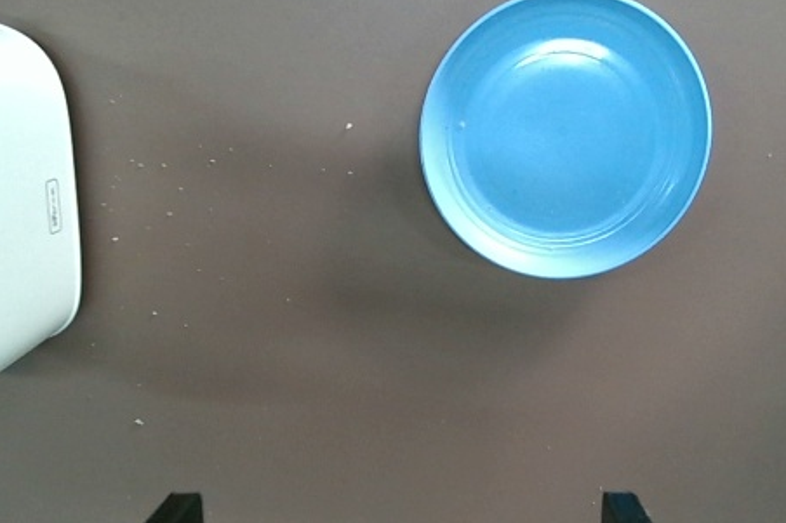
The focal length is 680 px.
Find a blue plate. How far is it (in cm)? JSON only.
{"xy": [567, 127], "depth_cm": 47.2}
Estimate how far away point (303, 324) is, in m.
0.527
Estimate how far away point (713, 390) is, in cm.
54.3
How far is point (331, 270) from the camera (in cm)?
51.3
